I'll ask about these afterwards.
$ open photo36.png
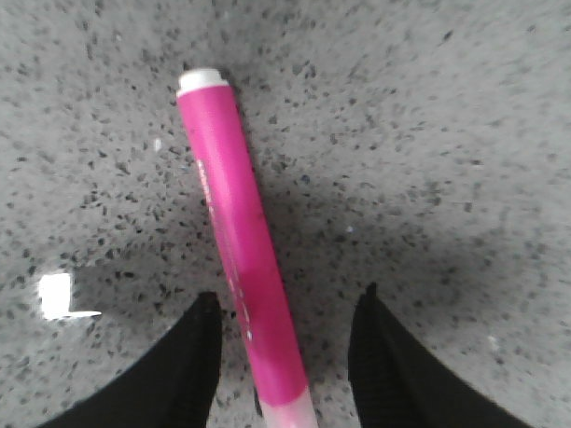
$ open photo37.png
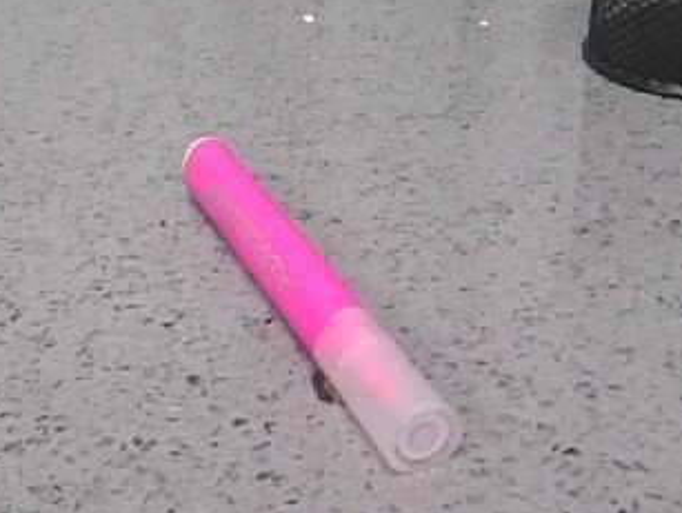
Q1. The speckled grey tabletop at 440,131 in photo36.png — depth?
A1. 14.9 centimeters.

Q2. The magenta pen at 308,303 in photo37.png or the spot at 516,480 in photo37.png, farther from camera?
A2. The magenta pen at 308,303 in photo37.png.

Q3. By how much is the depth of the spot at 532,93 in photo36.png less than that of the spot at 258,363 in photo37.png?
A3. 8.3 centimeters.

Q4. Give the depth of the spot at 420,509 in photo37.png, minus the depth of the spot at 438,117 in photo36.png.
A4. 4.5 centimeters.

